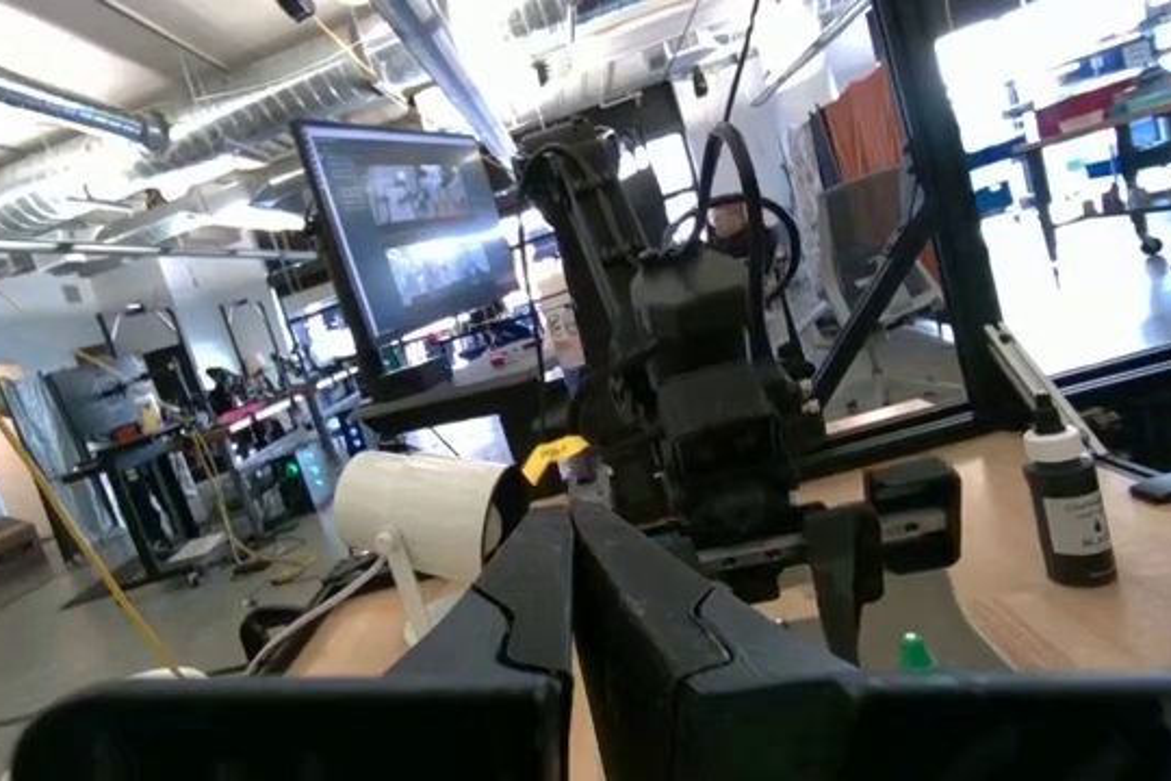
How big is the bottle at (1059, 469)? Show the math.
Actual size ≈ 12.1 cm
Edges: (1043, 396), (1085, 587)
Size in the image = sqrt((1085 - 1043)^2 + (587 - 396)^2) = 196 px
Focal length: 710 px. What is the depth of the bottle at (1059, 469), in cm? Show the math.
Distance from the camera = focal length * actual size / size in the image = 710 * 12.1 / 196 = 43.8 cm
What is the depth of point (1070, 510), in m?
0.428
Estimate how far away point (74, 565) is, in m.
5.394
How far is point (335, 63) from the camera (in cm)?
396.7
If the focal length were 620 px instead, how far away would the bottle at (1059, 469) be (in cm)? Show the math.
Distance from the camera = focal length * actual size / size in the image = 620 * 12.1 / 196 = 38.3 cm
